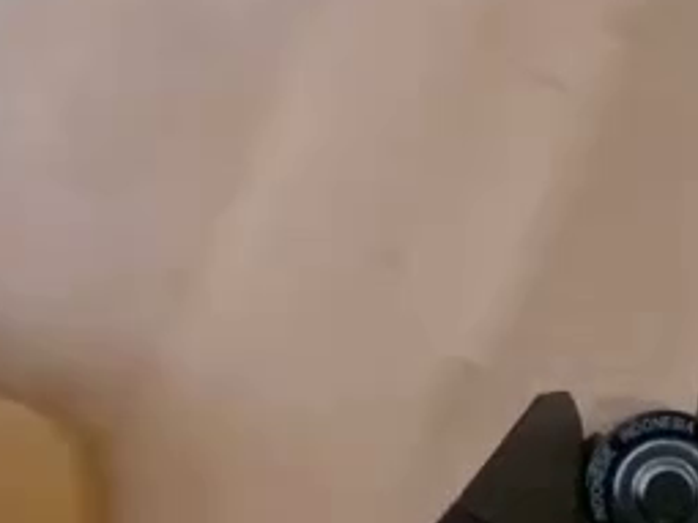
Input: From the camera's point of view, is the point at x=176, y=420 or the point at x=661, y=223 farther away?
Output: The point at x=176, y=420
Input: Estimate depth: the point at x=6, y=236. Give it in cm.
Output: Approximately 32.0 cm
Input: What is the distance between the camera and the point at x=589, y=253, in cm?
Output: Approximately 20.7 cm
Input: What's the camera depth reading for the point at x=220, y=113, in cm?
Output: Approximately 28.1 cm
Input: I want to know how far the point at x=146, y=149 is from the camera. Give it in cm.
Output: Approximately 29.5 cm
